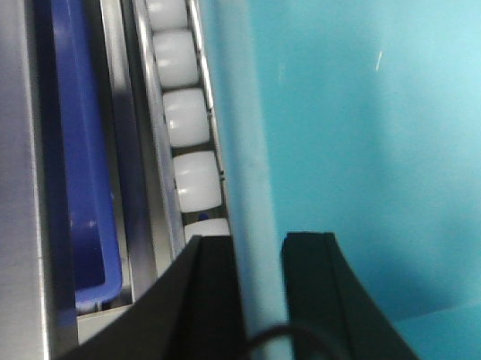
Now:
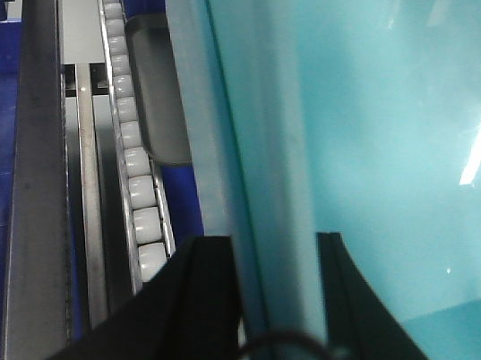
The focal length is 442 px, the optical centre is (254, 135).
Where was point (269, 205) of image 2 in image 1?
moved
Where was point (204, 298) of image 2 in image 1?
on the gripper
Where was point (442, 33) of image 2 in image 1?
out of view
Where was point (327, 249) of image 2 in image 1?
on the gripper
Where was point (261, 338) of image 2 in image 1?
on the gripper
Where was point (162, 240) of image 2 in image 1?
[176, 87]
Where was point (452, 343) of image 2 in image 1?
out of view
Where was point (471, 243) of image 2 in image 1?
out of view
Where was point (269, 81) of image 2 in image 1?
moved
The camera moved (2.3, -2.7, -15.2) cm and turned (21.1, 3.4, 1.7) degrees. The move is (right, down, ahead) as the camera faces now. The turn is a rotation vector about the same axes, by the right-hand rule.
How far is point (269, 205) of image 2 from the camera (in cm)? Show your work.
Match in image 1: it moved, so can't triangulate
Depth ~ 7.9 cm
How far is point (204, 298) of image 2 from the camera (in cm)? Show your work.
Match in image 1: it moves with the camera, so can't triangulate
Depth ~ 8.4 cm
